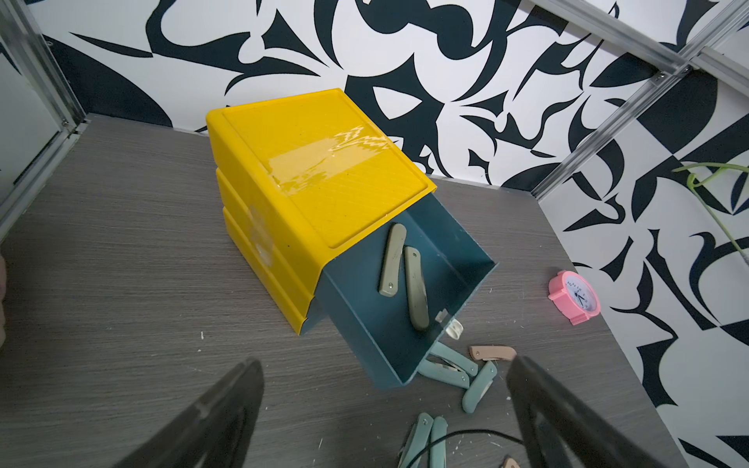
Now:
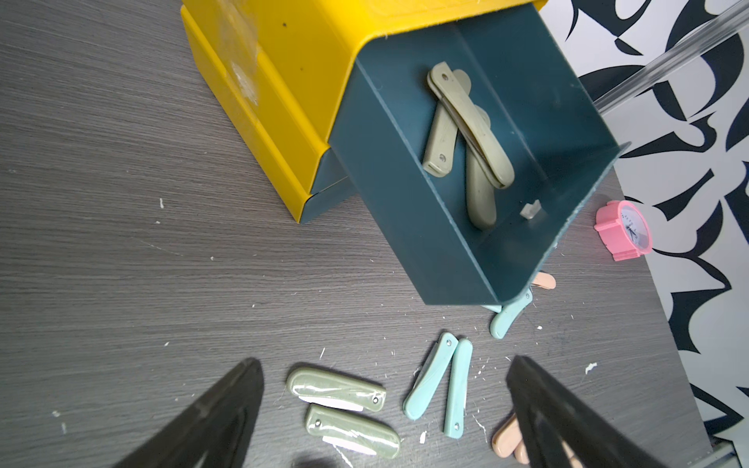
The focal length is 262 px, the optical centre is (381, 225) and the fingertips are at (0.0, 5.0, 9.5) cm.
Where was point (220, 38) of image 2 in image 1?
[249, 231]
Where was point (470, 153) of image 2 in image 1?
[407, 278]
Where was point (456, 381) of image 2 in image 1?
[435, 457]
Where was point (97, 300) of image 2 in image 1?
[157, 417]
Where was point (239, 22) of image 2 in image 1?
[263, 232]
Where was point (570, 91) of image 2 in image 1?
[461, 233]
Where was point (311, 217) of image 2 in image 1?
[308, 328]
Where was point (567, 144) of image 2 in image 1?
[469, 263]
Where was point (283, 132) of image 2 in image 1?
[287, 284]
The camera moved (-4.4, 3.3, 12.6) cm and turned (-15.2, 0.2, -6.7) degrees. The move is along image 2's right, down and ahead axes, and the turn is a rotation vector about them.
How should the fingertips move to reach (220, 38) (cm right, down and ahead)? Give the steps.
Match in image 1: (249, 231)
Lens distortion: small, but non-square pixels can throw off triangulation
Depth: about 20.2 cm
Right of the camera: about -12.4 cm
Down from the camera: about -13.5 cm
Offset = (right, down, depth) - fingertips = (-12.4, -13.5, 20.2) - (0.0, 5.0, 9.5) = (-12.4, -18.5, 10.7) cm
Would closing now pinch that exact spot? no
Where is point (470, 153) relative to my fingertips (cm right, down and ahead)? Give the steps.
Match in image 1: (407, 278)
Lens distortion: small
With the camera's turn undone = (407, 278) rotated by (15.2, -0.2, 6.7) degrees = (403, 210)
Parallax in x = 403 - 470 = -67 px
Pixels from centre = 403 - 381 = 22 px
Depth = (focal length * move right - pixels from centre * move ahead) / parallax = (262 * (-4.4) - 22 * 12.6) / (-67) = (-1152.8 - 277.2) / (-67) = -1430 / (-67) = 21.3 cm
Right of the camera: about 7.2 cm
Down from the camera: about -5.5 cm
Offset = (right, down, depth) - fingertips = (7.2, -5.5, 21.3) - (0.0, 5.0, 9.5) = (7.2, -10.5, 11.8) cm
Would closing now pinch that exact spot? no
